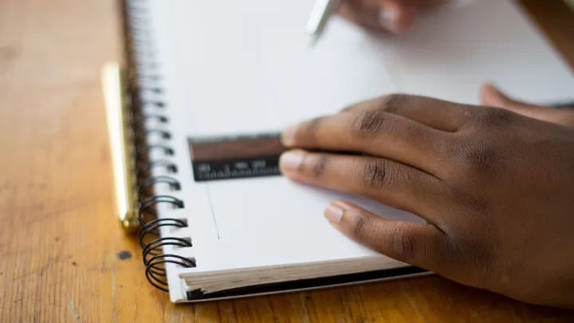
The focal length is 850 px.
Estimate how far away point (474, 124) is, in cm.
40.0
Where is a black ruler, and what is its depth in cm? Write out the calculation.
Location: (235, 156)
Edge pixels: (191, 159), (284, 151)
Apparent span = √((284 - 191)² + (159 - 151)²) = 93 px
Actual span ≈ 4.6 cm
Distance from the camera = focal length · actual span / apparent span = 850 · 4.6 / 93 = 42.0 cm
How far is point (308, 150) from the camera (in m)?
0.42
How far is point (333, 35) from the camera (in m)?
0.50
